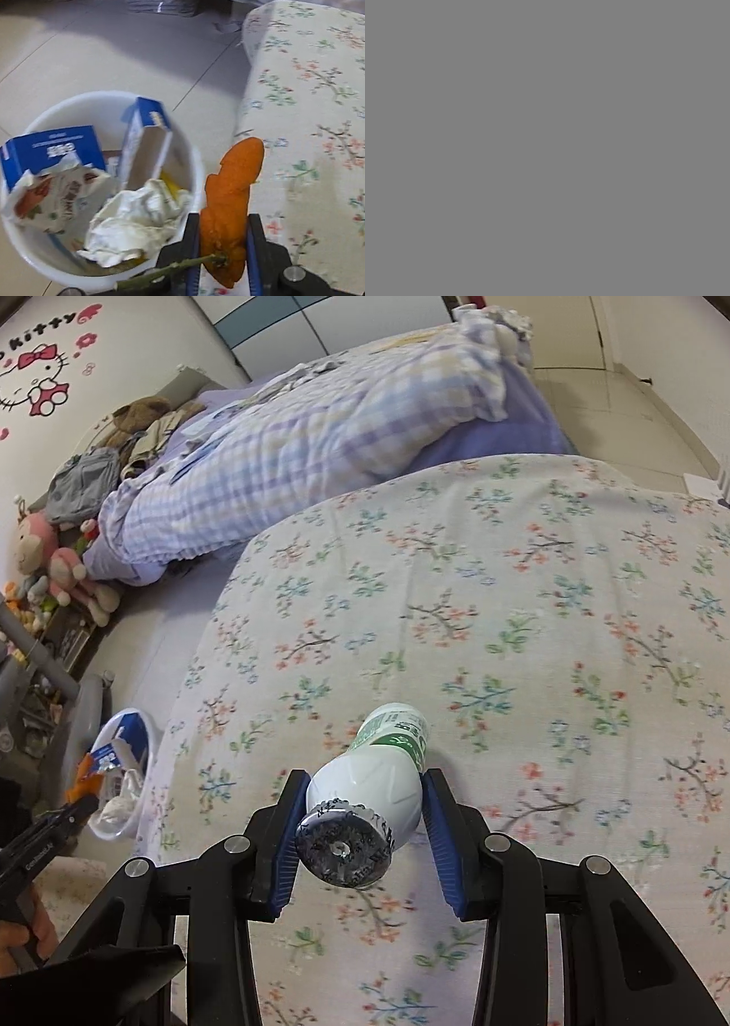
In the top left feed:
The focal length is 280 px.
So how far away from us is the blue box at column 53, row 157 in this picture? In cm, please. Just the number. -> 22.9
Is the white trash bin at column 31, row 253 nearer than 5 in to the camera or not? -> No
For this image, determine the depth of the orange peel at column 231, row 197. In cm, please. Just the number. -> 10.7
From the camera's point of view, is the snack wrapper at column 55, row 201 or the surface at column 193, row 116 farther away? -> surface at column 193, row 116
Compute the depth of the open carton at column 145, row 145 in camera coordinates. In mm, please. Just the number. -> 213
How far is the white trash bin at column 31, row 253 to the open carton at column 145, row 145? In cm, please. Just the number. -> 12.6
